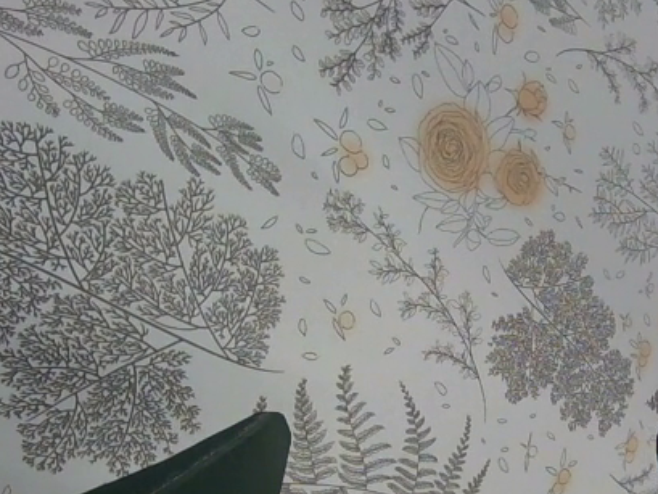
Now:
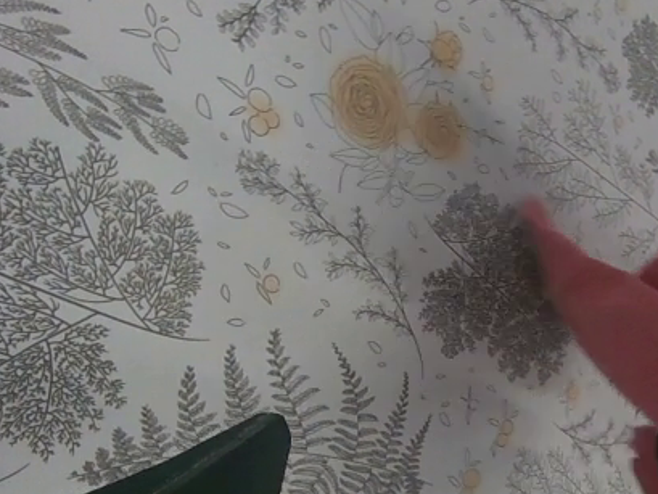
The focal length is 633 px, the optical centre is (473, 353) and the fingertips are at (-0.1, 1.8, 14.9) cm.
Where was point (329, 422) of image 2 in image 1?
[390, 460]
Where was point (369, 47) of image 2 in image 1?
[458, 94]
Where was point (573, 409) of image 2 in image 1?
[631, 462]
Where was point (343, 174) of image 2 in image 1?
[424, 216]
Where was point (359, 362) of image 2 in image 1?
[424, 402]
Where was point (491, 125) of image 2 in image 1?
[570, 174]
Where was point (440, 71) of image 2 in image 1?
[524, 120]
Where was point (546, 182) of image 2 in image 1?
[620, 232]
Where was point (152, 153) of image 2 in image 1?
[246, 189]
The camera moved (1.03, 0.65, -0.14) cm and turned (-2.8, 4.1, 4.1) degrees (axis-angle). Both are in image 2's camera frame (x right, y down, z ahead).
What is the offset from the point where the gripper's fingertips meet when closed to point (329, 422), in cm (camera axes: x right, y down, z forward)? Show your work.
Match in image 1: (390, 460)
Lens distortion: small
With the camera's turn undone = (390, 460) rotated by (2.8, -4.1, -4.1) degrees = (351, 437)
Parallax in x = 351 - 329 = 22 px
Pixels from centre = 351 - 473 = -122 px
Depth = (focal length × move right - pixels from centre × move ahead) / parallax = (633 × 1.03 - (-122) × (-0.14)) / 22 = (651.99 - 17.08) / 22 = 634.91 / 22 = 28.9 cm
Right of the camera = (x - centre x) × depth / focal length = (329 - 473) × 28.9 / 633 = -6.6 cm
Down from the camera = (y - centre y) × depth / focal length = (422 - 353) × 28.9 / 633 = 3.2 cm
Offset = (right, down, depth) - fingertips = (-6.6, 3.2, 28.9) - (-0.1, 1.8, 14.9) = (-6.5, 1.4, 14.0) cm
Is that point where the fingertips would close? no
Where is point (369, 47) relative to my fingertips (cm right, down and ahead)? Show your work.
Match in image 1: (458, 94)
Lens distortion: small
With the camera's turn undone = (458, 94) rotated by (2.8, -4.1, -4.1) degrees = (392, 59)
Parallax in x = 392 - 369 = 23 px
Pixels from centre = 392 - 473 = -81 px
Depth = (focal length × move right - pixels from centre × move ahead) / parallax = (633 × 1.03 - (-81) × (-0.14)) / 23 = (651.99 - 11.34) / 23 = 640.65 / 23 = 27.9 cm
Right of the camera = (x - centre x) × depth / focal length = (369 - 473) × 27.9 / 633 = -4.6 cm
Down from the camera = (y - centre y) × depth / focal length = (47 - 353) × 27.9 / 633 = -13.5 cm
Offset = (right, down, depth) - fingertips = (-4.6, -13.5, 27.9) - (-0.1, 1.8, 14.9) = (-4.5, -15.3, 13.0) cm
Is that point where the fingertips would close? no
